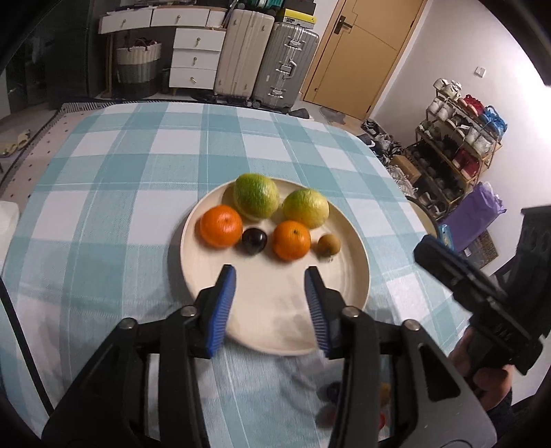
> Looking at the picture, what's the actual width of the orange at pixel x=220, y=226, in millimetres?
roughly 46 millimetres
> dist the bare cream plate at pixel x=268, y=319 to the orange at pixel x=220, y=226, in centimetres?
It comes to 10.7 centimetres.
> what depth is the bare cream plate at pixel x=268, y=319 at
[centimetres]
About 19.7 centimetres.
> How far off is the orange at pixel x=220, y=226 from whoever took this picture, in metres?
Estimated at 0.210 metres.
